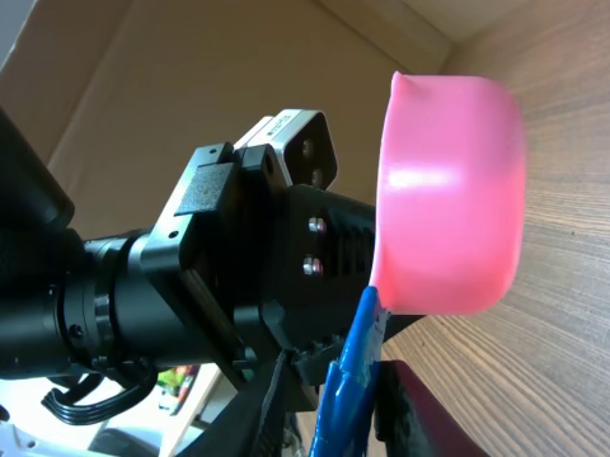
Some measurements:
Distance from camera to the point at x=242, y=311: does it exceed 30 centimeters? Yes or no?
no

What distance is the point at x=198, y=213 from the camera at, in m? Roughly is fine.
The depth is 0.13 meters.

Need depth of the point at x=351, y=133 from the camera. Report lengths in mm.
Roughly 880 millimeters from the viewpoint.

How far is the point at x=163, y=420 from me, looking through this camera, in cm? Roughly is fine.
Around 216 centimeters.

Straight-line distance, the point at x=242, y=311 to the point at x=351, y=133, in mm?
Somewhere around 791 millimeters.

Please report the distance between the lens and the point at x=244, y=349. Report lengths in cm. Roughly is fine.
About 15 centimeters from the camera.

